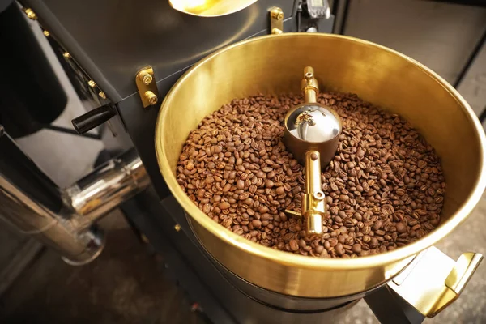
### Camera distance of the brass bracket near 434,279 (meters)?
0.470 m.

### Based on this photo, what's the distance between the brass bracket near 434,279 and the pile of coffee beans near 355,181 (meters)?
0.133 m.

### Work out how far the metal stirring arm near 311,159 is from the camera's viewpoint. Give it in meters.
0.440 m.

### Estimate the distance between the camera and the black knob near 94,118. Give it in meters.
0.458 m.

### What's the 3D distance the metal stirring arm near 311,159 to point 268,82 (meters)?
0.167 m.

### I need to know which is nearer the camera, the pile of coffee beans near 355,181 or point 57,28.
Point 57,28.

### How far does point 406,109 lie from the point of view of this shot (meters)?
0.523 m.

